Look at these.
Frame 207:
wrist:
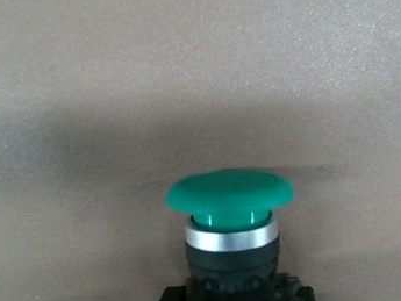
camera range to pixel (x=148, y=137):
15.6 centimetres.
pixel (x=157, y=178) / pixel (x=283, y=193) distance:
4.7 centimetres.
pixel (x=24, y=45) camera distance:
15.8 centimetres.
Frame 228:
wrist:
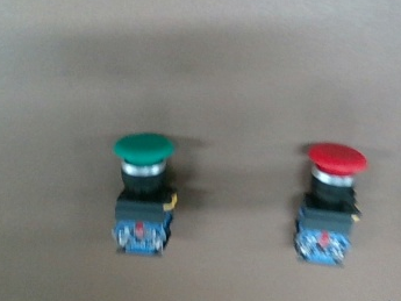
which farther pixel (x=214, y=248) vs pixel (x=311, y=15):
Pixel (x=214, y=248).
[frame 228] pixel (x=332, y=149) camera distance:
29.0 centimetres.
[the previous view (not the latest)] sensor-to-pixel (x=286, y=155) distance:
15.0 centimetres.
